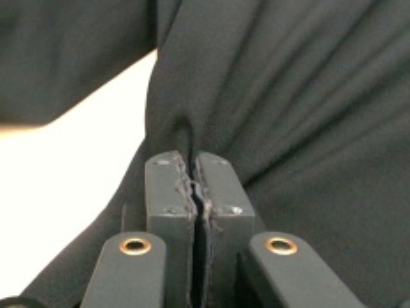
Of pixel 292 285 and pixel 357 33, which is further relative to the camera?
pixel 357 33

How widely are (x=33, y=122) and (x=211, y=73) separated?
0.274 ft

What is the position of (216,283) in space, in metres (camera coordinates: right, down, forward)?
(0.002, 0.027, 0.081)

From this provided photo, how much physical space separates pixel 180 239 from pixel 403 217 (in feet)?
0.32

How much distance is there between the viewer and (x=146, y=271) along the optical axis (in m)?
0.06

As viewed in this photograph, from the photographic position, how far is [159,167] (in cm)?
9.5

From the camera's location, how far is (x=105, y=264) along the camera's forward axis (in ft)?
0.21

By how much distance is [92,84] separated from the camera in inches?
6.93

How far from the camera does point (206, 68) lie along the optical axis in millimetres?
148

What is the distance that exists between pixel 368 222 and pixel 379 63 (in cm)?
6.8

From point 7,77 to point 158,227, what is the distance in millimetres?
128

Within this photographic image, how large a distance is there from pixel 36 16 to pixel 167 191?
0.14 m

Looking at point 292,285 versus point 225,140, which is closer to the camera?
point 292,285

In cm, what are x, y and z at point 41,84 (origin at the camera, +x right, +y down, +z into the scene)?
(-7.5, -3.2, 16.8)

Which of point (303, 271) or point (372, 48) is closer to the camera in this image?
point (303, 271)

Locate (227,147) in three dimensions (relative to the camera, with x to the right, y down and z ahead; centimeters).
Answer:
(0.8, -0.2, 14.5)

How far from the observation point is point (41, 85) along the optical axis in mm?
168

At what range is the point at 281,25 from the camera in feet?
0.56

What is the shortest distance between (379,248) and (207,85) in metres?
0.08

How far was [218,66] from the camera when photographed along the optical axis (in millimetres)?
148

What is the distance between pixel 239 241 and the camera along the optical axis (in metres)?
0.08
